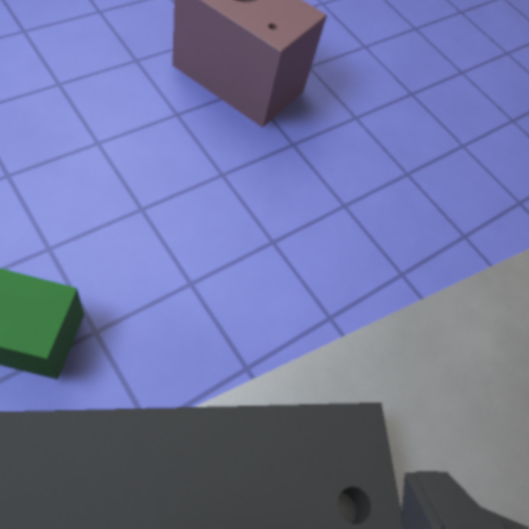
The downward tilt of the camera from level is 59°.
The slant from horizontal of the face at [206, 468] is 0°.
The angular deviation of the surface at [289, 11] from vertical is 90°.
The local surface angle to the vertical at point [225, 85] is 0°.
